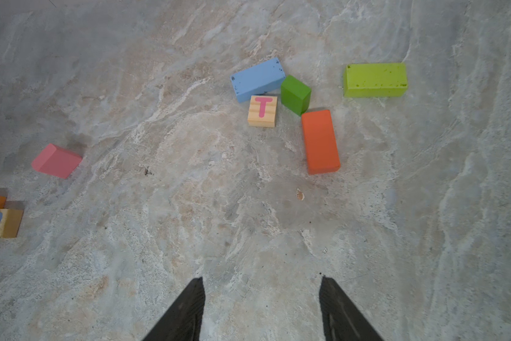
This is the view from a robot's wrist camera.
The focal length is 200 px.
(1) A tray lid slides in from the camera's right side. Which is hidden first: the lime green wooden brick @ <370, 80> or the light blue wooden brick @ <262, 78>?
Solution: The lime green wooden brick
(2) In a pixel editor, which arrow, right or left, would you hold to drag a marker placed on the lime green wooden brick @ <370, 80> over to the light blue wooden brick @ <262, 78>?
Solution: Left
